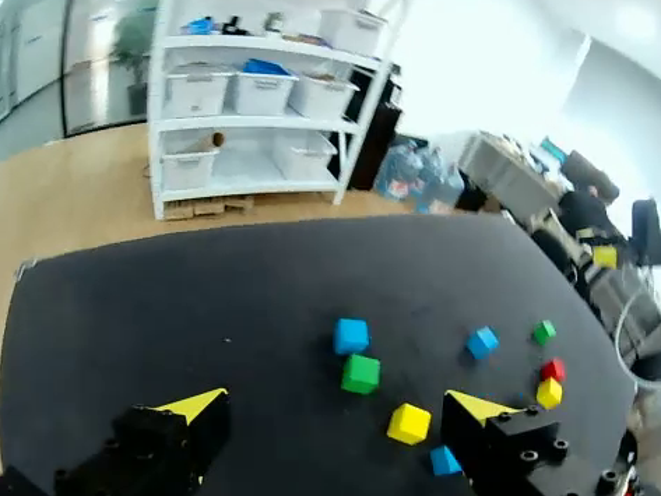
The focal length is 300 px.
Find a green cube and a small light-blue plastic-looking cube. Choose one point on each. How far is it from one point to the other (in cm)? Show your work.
Green cube: at (364, 370), depth ≈ 29.2 cm
Small light-blue plastic-looking cube: at (351, 333), depth ≈ 31.9 cm
Gap across the image ≈ 3.7 cm
Depth gap = 31.9 - 29.2 = 2.7 cm
Straight-line distance = sqrt(gap across the image^2 + depth gap^2) = sqrt(3.7^2 + 2.7^2) = 4.6 cm
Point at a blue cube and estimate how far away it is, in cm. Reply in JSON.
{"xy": [484, 343], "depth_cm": 36.5}
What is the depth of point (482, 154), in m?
2.602
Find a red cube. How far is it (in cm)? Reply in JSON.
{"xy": [552, 370], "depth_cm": 36.9}
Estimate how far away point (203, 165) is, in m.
1.318
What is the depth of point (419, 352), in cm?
36.2
